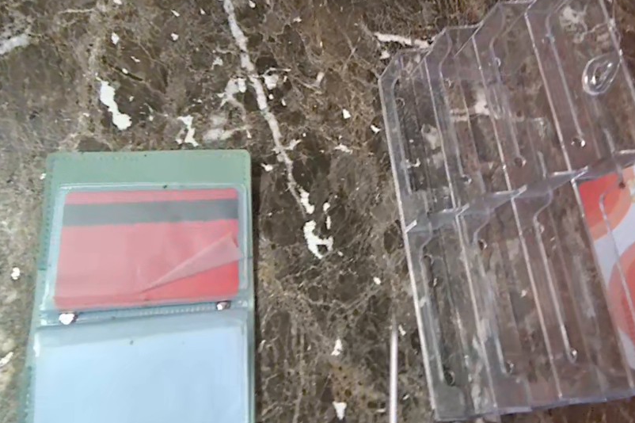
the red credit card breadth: 0.056 m
